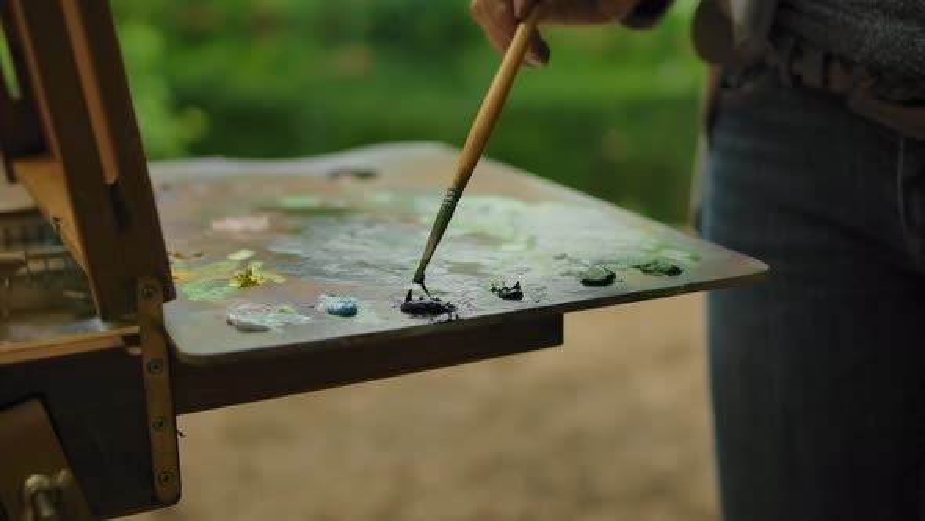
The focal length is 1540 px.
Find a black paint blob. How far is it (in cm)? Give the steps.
Position in the image: (427, 306)
Endpoints: (402, 303), (455, 309)
Span in the image = √((455 - 402)² + (309 - 303)²) = 53 px
Actual span ≈ 2.9 cm
Distance = focal length × actual span / span in the image = 1540 × 2.9 / 53 = 84.3 cm
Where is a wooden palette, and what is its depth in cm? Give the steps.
Position in the image: (388, 242)
Endpoints: (166, 242), (764, 265)
Span in the image = √((764 - 166)² + (265 - 242)²) = 598 px
Actual span ≈ 38.4 cm
Distance = focal length × actual span / span in the image = 1540 × 38.4 / 598 = 98.9 cm
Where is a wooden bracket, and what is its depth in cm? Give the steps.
Position in the image: (159, 391)
Endpoints: (148, 278), (168, 502)
Span in the image = √((168 - 148)² + (502 - 278)²) = 225 px
Actual span ≈ 12.0 cm
Distance = focal length × actual span / span in the image = 1540 × 12.0 / 225 = 82.1 cm
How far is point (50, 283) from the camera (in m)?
0.98
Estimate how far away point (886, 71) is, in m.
0.91
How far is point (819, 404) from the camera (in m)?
1.04
